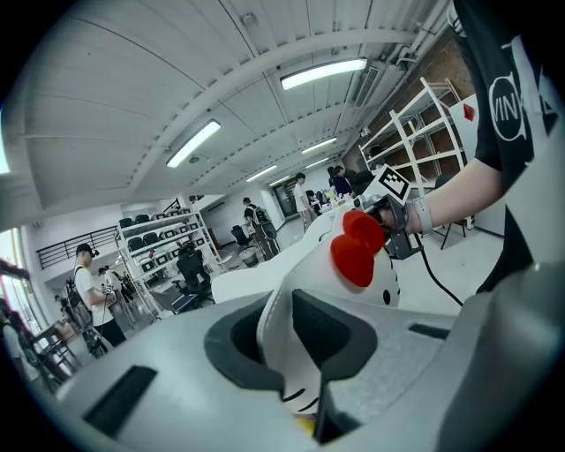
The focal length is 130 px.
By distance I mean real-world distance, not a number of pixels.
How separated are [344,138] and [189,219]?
6583mm

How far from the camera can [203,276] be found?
214.2 centimetres

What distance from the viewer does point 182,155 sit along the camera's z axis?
1759 mm

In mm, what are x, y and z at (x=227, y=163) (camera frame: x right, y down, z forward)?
(-1712, -1847, 3652)

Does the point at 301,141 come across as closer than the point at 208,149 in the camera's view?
No

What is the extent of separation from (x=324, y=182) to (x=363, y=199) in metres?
5.837

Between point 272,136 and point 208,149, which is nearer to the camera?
point 208,149

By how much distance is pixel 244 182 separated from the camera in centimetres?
514.6

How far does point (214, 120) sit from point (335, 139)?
3.728 m

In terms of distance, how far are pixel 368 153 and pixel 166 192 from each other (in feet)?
19.489

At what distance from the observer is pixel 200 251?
2237 mm

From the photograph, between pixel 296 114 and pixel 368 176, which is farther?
pixel 296 114

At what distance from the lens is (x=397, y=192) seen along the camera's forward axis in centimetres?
17.6

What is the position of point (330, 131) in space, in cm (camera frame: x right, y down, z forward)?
(162.4, -326.9, 395.1)

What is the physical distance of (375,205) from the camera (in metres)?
0.193

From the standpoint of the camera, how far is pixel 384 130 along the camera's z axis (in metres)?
2.101

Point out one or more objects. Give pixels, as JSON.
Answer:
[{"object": "red bow", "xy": [355, 249]}]

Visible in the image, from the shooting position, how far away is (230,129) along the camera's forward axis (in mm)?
2249
